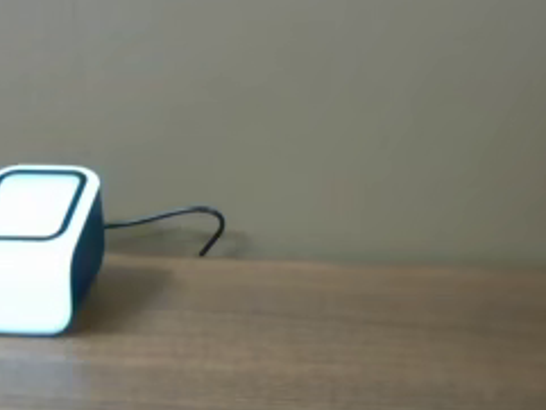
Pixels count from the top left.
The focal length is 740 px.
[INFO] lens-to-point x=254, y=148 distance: 62 centimeters
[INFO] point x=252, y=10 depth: 58 centimeters
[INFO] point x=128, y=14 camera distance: 59 centimeters
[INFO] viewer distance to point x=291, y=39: 58 centimeters
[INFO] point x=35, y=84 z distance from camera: 62 centimeters
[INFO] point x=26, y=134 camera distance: 63 centimeters
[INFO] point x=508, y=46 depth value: 57 centimeters
